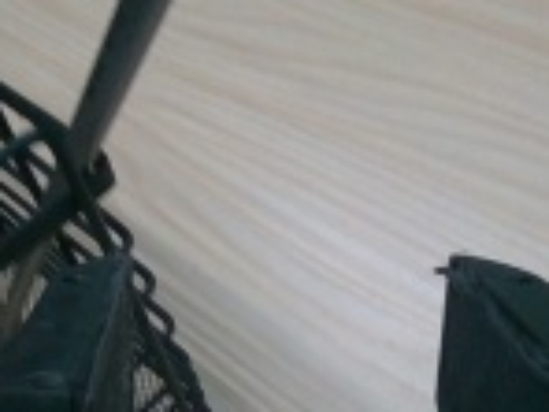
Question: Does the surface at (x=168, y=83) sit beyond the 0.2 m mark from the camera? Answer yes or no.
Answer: Yes

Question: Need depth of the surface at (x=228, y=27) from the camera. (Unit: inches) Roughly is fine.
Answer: I'd say 16 in.

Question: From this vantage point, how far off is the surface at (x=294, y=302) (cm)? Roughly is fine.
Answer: Close to 28 cm.

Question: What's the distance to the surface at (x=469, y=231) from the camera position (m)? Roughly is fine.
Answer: That's 0.29 m.

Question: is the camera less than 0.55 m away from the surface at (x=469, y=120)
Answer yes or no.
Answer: Yes

